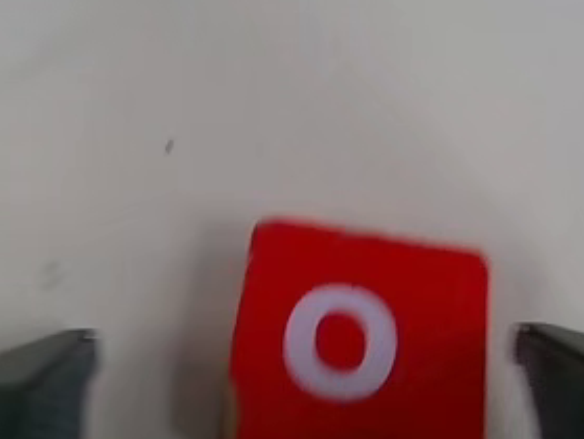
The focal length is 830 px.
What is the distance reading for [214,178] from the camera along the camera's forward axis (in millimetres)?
136

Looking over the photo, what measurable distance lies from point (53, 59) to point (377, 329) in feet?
0.248

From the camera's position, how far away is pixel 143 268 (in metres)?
0.128

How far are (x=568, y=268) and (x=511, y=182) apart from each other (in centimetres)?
1.7

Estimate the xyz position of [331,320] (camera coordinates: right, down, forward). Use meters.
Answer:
(0.005, 0.014, 0.109)

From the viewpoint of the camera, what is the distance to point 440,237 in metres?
0.134

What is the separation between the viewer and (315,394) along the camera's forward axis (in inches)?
4.10

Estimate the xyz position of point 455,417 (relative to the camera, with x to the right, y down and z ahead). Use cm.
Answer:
(2.1, 2.5, 10.5)

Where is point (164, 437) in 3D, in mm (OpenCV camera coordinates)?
(-18, 31, 115)

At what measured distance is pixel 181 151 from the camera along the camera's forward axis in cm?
13.8

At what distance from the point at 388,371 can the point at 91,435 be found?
4.3 centimetres

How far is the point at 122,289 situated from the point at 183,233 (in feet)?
0.044

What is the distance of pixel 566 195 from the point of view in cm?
13.9

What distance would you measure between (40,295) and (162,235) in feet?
0.069

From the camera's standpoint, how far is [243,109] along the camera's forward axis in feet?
0.468

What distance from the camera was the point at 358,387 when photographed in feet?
0.345

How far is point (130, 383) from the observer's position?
0.118m

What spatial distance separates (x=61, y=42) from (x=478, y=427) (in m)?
0.095
